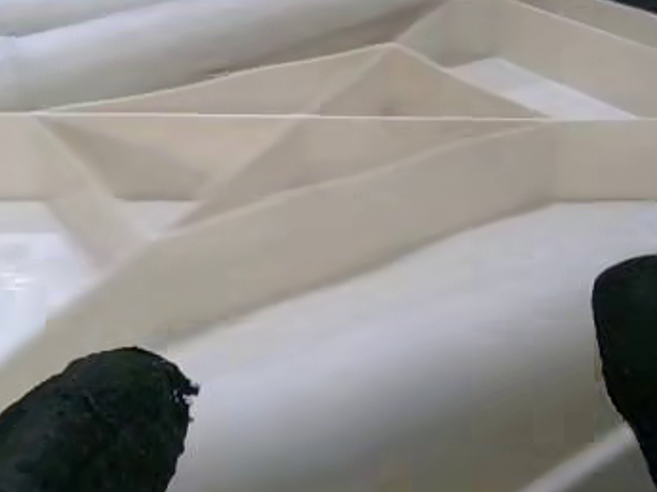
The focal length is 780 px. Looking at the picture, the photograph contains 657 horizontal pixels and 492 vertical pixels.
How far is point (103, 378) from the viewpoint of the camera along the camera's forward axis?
0.086m

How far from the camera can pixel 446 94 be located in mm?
337

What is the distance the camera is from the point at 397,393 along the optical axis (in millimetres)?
134

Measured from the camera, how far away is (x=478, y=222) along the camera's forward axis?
24.3cm

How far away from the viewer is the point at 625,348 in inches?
3.54

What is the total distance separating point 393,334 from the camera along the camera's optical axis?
5.59 inches

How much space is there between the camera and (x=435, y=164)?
0.781 ft

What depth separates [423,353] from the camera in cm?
13.9

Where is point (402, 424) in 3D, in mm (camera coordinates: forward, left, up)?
(132, -13, -31)

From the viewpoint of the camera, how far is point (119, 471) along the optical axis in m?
0.080
